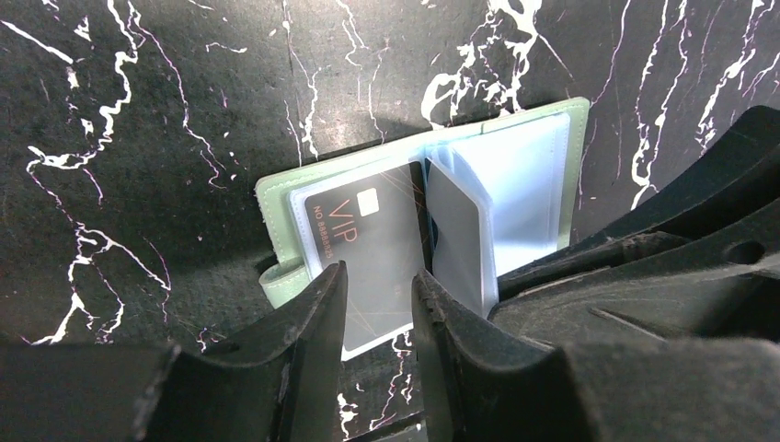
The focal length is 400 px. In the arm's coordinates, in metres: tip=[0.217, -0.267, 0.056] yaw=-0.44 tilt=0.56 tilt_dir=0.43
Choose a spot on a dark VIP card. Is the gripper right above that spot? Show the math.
Dark VIP card: pixel (366, 215)
Where the gripper would land: (345, 227)
Error right in the picture ≈ 0.010 m
Error up in the picture ≈ 0.004 m
Picture right, in the arm's axes = (cos(yaw), sin(yaw)) = (cos(-0.44), sin(-0.44)) = (0.905, -0.426)
Picture up, in the arm's axes = (-sin(yaw), cos(yaw)) = (0.426, 0.905)
Move = error right · picture right + error up · picture up = 0.010 · (0.905, -0.426) + 0.004 · (0.426, 0.905) = (0.011, -0.001) m
Target = tip + move = (0.217, -0.267) + (0.011, -0.001) = (0.228, -0.268) m
Distance to move = √(0.011² + (-0.001)²) = 0.011 m
Lined up (within 0.02 m)? 0.011 < 0.02, so yes
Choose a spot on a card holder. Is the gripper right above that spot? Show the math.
Card holder: pixel (502, 161)
Where the gripper would land: (345, 227)
Error right in the picture ≈ 0.078 m
Error up in the picture ≈ 0.025 m
Picture right, in the arm's axes = (cos(yaw), sin(yaw)) = (cos(-0.44), sin(-0.44)) = (0.905, -0.426)
Picture up, in the arm's axes = (-sin(yaw), cos(yaw)) = (0.426, 0.905)
Move = error right · picture right + error up · picture up = 0.078 · (0.905, -0.426) + 0.025 · (0.426, 0.905) = (0.081, -0.011) m
Target = tip + move = (0.217, -0.267) + (0.081, -0.011) = (0.298, -0.278) m
Distance to move = √(0.081² + (-0.011)²) = 0.082 m
Lined up (within 0.02 m)? 0.082 ≥ 0.02, so no
